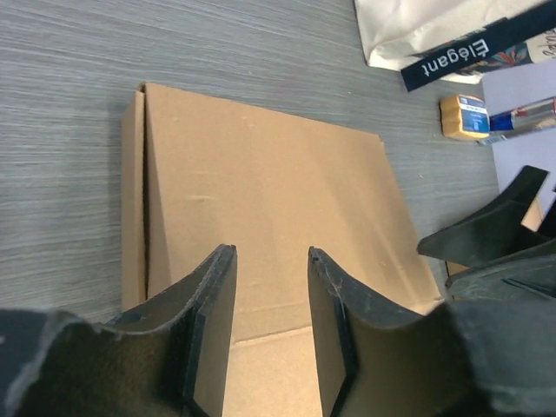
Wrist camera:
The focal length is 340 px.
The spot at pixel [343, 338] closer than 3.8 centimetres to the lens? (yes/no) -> no
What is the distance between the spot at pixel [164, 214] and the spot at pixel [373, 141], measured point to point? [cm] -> approx. 24.5 centimetres
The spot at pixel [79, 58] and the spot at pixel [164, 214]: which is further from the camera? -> the spot at pixel [79, 58]
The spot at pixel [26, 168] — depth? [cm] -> approx. 24.0 centimetres
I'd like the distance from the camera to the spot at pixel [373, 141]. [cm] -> approx. 36.5 centimetres
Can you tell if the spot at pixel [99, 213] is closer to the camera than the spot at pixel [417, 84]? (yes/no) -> yes
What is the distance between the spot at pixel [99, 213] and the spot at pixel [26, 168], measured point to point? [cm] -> approx. 5.6 centimetres
